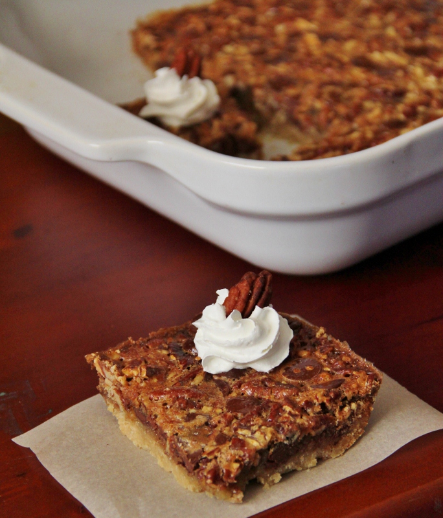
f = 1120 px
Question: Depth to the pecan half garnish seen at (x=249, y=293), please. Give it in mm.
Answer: It's roughly 328 mm from the lens.

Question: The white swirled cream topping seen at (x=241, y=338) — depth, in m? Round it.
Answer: Its depth is about 0.32 m.

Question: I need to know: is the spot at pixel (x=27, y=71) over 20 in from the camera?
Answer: No.

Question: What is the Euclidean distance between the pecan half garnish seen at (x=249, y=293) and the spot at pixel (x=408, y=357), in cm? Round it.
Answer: Just about 6 cm.

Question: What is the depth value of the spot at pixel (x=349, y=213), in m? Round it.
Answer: 0.36 m or so.

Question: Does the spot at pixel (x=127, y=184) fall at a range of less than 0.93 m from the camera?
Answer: Yes.

